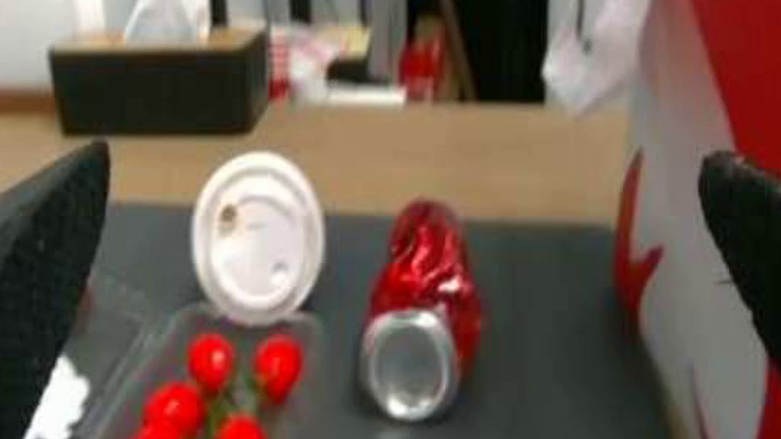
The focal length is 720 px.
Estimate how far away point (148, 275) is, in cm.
57.1
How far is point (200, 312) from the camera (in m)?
0.507
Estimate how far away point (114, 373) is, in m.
0.452
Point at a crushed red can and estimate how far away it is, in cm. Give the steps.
Position in the image: (425, 305)
Edge pixels: (370, 301), (481, 325)
Span in the image = √((481 - 370)² + (325 - 301)²) = 114 px
Physical span ≈ 7.0 cm
Distance = focal length · physical span / span in the image = 720 · 7.0 / 114 = 44.2 cm
